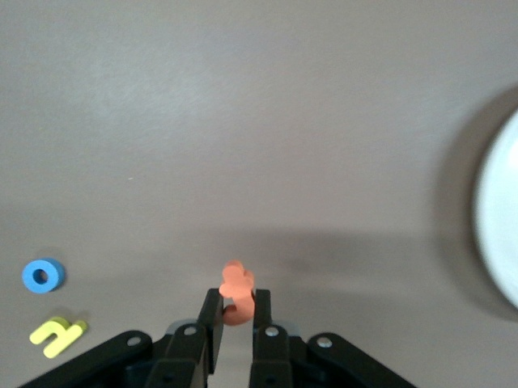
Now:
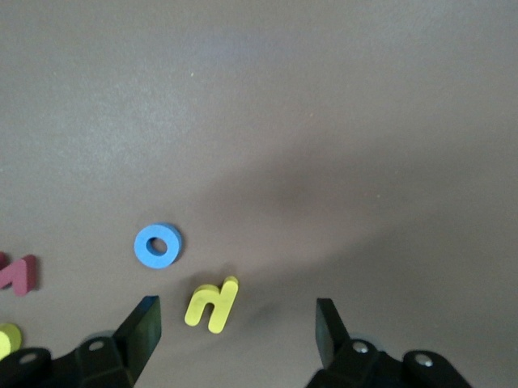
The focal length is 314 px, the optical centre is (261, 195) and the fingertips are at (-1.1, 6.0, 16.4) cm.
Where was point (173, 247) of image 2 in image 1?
[52, 281]
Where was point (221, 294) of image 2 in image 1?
[66, 331]
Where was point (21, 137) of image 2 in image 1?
out of view
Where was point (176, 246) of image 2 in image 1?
[54, 281]
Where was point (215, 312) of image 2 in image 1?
[55, 342]
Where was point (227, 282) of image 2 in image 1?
[75, 325]
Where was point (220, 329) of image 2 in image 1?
[52, 356]
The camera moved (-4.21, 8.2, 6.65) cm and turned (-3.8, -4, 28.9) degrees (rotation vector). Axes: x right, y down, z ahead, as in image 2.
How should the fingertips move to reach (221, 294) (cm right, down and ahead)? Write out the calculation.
Same point in image 1: (66, 331)
Lens distortion: small
Corrected for the turn = (66, 331) rotated by (3.8, 4, -28.9) degrees = (178, 370)
Shift in y = 370 - 294 = 76 px
Pixels from centre = 370 - 195 = 175 px
Depth = (focal length * move down - pixels from centre * move ahead) / shift = (314 * 8.2 - 175 * 6.65) / 76 = (2574.8 - 1163.75) / 76 = 1411.05 / 76 = 18.6 cm
Right of the camera = (x - centre x) * depth / focal length = (221 - 261) * 18.6 / 314 = -2.4 cm
Down from the camera = (y - centre y) * depth / focal length = (294 - 195) * 18.6 / 314 = 5.9 cm
From the fingertips = (right, down, depth) - fingertips = (-2.4, 5.9, 18.6) - (-1.1, 6.0, 16.4) = (-1.3, -0.1, 2.2) cm
Between the fingers? no
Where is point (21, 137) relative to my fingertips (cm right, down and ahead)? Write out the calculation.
Same point in image 1: out of view, so can't triangulate
Depth by eye ~ 16.9 cm
Right of the camera ~ -13.1 cm
Down from the camera ~ -3.1 cm
From the fingertips = (right, down, depth) - fingertips = (-13.1, -3.1, 16.9) - (-1.1, 6.0, 16.4) = (-12.0, -9.1, 0.5) cm
Between the fingers? no
